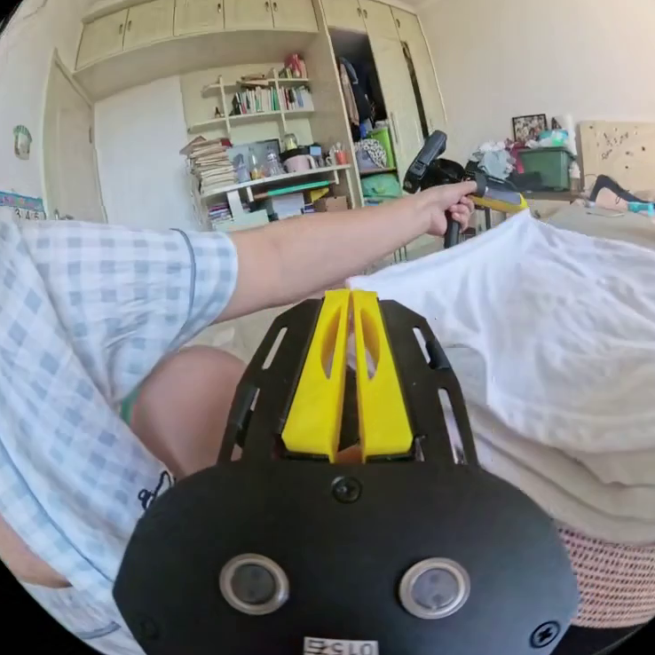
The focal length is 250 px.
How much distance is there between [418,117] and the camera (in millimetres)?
1873

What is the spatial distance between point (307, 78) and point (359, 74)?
54.7cm

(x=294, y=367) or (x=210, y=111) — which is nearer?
(x=294, y=367)

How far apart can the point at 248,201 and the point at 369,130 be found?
1.366 metres

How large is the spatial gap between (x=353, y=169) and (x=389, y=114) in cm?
72.6

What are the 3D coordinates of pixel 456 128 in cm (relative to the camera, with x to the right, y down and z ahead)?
(138.5, -214.0, 192.2)

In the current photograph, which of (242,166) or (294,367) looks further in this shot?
(242,166)

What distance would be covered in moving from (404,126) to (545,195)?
150.3cm

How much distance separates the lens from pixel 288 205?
2087mm

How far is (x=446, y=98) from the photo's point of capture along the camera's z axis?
5.893ft

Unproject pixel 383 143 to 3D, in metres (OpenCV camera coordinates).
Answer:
(0.521, -1.762, 1.948)

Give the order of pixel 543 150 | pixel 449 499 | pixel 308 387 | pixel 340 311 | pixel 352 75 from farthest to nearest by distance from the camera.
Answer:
pixel 352 75, pixel 543 150, pixel 340 311, pixel 308 387, pixel 449 499

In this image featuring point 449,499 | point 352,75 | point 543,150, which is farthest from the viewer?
point 352,75

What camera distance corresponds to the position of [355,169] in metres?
1.879

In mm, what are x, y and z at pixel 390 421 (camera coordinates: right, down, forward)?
(17, 26, 66)

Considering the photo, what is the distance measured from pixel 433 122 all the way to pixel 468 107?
434 millimetres

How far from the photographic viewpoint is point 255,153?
1768mm

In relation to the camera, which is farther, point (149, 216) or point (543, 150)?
point (149, 216)

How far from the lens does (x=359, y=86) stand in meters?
1.629

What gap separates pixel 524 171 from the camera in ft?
4.483

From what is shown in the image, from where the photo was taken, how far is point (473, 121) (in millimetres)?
1729

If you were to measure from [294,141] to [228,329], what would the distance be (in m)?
1.819

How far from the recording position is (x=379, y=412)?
68 millimetres
